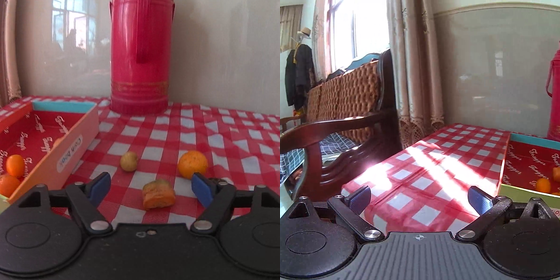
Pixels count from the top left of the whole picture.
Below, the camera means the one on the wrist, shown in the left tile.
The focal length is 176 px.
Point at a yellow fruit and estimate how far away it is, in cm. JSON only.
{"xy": [128, 161], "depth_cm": 22.5}
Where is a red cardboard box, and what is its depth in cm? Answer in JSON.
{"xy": [45, 160], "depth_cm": 15.7}
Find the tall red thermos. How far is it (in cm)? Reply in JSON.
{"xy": [141, 45], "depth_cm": 31.0}
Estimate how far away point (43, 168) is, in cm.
15.2
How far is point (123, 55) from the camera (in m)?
0.35
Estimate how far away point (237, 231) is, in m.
0.05
